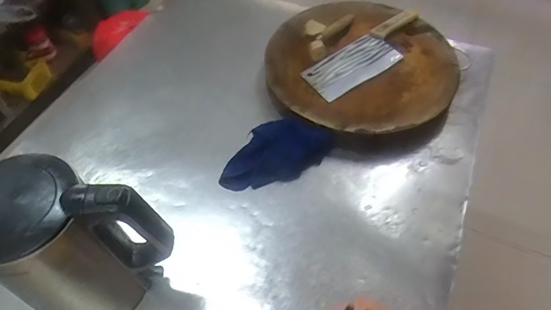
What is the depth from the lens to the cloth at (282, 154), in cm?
72.4
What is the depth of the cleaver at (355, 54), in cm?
81.7
